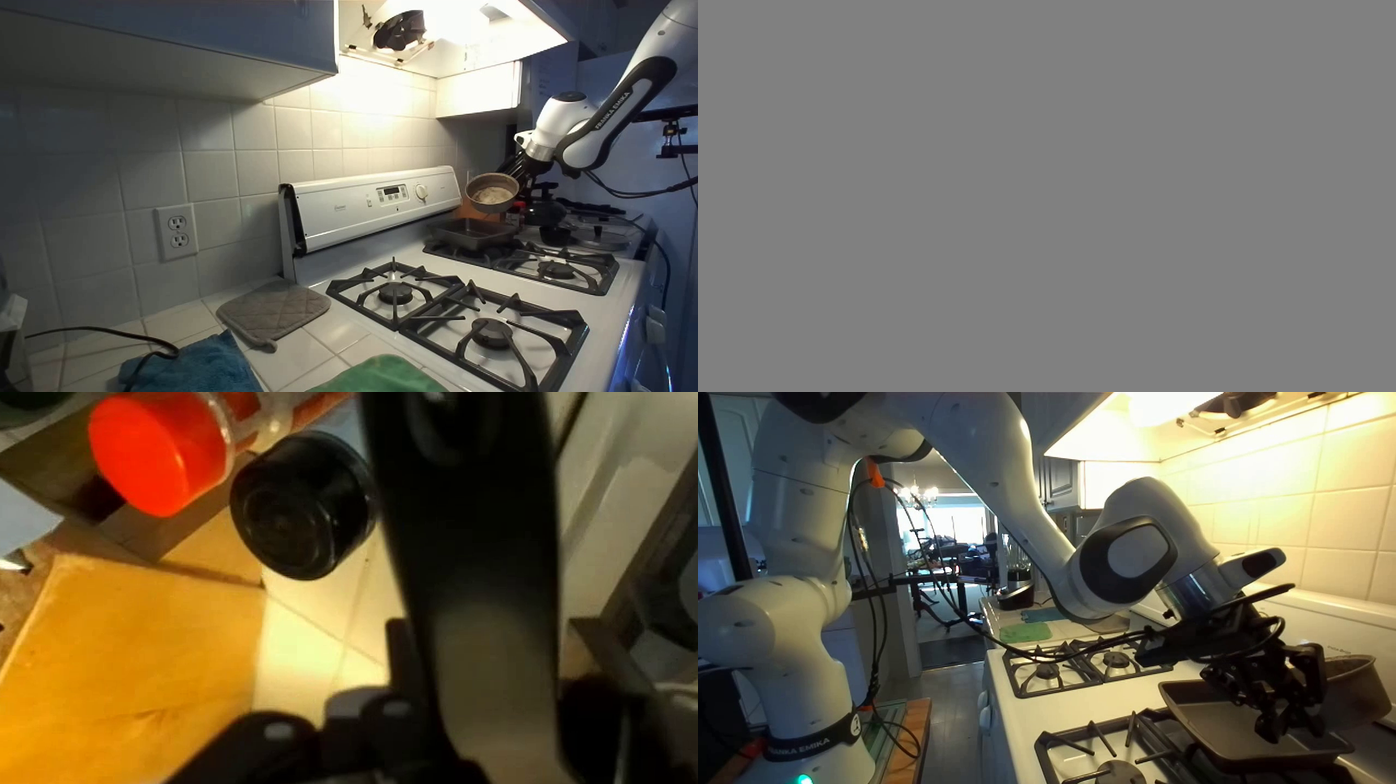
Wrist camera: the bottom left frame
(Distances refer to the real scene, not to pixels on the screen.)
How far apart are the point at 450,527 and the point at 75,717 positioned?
286mm

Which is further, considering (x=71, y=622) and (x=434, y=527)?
(x=71, y=622)

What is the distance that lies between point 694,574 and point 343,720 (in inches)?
9.25

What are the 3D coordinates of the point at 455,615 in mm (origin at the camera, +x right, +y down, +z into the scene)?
(16, 4, 119)

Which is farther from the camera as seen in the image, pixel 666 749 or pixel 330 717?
pixel 330 717

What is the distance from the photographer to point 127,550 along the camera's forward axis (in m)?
0.352

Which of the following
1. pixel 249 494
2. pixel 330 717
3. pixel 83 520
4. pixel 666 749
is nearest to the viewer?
pixel 666 749

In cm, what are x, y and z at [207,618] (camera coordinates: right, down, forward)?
(-7.4, 1.6, 42.1)

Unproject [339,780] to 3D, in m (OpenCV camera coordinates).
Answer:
(-0.001, 0.028, 0.118)

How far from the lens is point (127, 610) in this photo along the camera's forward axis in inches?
13.69

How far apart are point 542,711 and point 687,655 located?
209 mm

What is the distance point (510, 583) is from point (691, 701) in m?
0.037

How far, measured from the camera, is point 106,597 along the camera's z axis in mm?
326

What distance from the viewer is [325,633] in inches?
18.07

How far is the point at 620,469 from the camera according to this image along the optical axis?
1.022ft

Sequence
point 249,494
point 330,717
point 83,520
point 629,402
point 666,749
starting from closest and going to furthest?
point 666,749 < point 330,717 < point 249,494 < point 629,402 < point 83,520

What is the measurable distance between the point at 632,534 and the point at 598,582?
3.0cm

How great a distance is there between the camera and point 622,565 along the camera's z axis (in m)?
0.337

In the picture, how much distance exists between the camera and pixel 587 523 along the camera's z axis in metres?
0.333

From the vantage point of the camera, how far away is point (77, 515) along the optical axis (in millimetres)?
376

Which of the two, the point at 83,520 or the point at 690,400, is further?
the point at 83,520

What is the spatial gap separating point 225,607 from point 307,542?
0.582ft

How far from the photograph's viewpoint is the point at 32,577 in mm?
291
